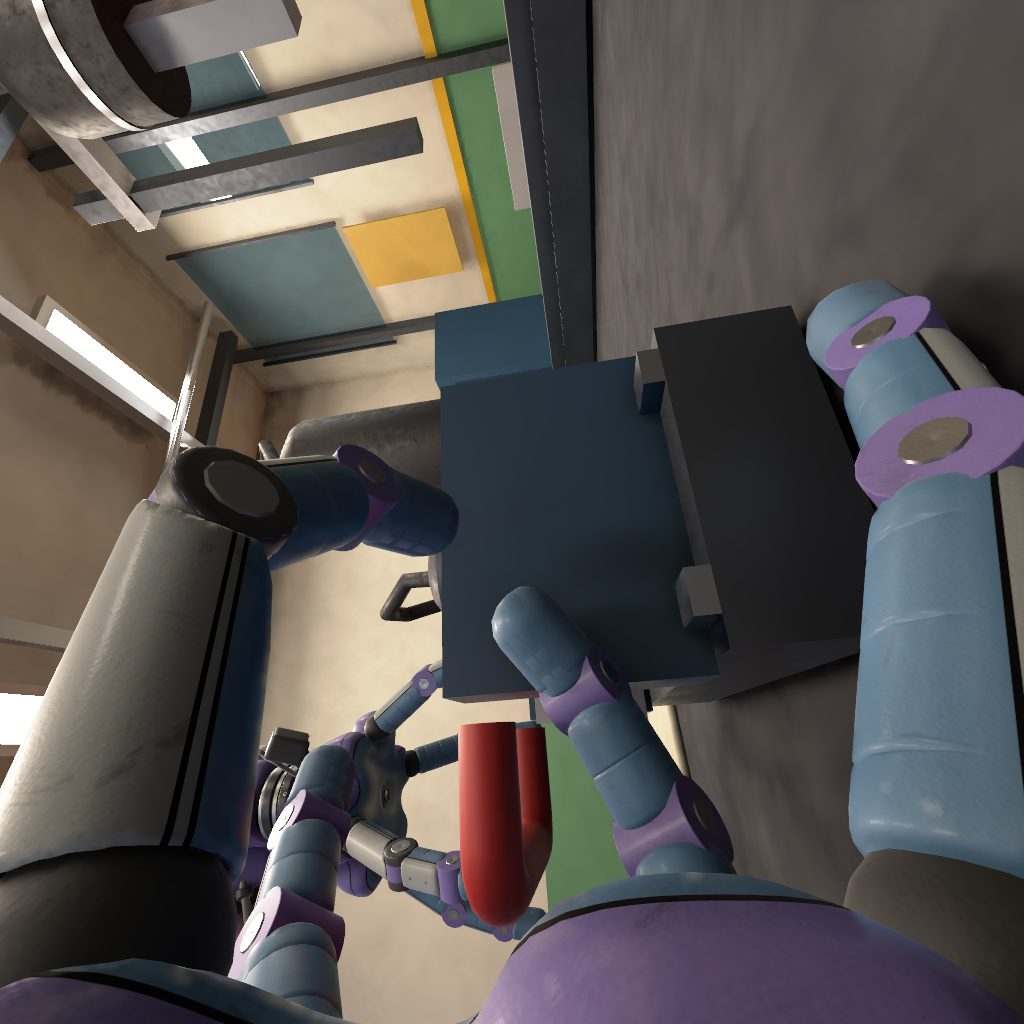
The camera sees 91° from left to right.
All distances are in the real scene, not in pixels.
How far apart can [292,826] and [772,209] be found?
288 millimetres

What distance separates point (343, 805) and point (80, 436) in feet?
17.948

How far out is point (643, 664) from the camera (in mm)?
163

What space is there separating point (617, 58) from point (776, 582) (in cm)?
55.2

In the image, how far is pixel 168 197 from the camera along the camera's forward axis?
316.2 centimetres

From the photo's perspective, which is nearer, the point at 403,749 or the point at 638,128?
the point at 638,128

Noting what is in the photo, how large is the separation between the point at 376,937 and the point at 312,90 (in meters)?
6.824

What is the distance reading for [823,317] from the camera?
12.1 cm

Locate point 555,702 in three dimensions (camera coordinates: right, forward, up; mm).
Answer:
(12, 145, -55)

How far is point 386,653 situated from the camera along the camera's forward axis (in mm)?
5272

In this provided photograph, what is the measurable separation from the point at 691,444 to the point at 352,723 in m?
5.567

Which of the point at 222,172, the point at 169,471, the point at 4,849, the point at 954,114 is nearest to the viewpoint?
the point at 4,849

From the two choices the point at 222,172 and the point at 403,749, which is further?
the point at 222,172

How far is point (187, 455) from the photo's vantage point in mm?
83

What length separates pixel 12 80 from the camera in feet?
6.556

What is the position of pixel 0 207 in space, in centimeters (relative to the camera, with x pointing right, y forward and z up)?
(-390.5, 385.0, 232.4)

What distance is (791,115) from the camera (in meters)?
0.179

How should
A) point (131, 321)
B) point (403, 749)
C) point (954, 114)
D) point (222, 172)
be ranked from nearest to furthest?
1. point (954, 114)
2. point (403, 749)
3. point (222, 172)
4. point (131, 321)

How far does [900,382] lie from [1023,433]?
0.026 metres

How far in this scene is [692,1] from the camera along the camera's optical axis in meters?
0.261

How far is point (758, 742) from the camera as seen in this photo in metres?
0.309

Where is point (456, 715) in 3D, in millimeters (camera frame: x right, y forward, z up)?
(-540, 4909, -1981)

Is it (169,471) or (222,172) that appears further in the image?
(222,172)
